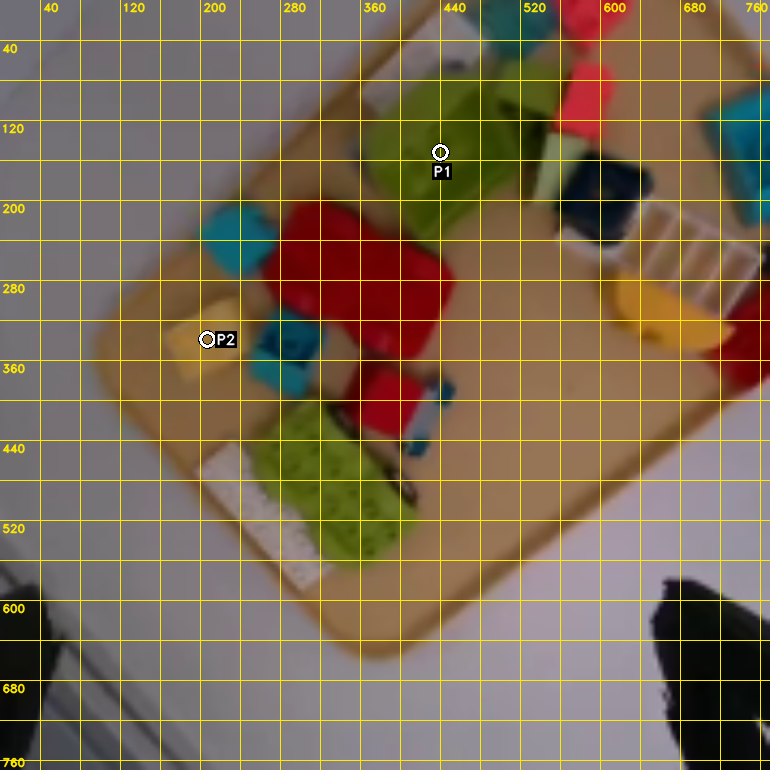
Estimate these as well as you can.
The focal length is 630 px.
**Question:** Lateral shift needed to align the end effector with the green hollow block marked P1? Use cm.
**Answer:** right: 4.4 centimetres

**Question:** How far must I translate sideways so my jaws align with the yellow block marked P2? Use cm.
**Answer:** left: 8.3 centimetres

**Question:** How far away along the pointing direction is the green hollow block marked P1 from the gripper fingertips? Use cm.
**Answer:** 27.1 centimetres

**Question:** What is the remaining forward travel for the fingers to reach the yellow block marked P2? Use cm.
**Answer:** 25.9 centimetres

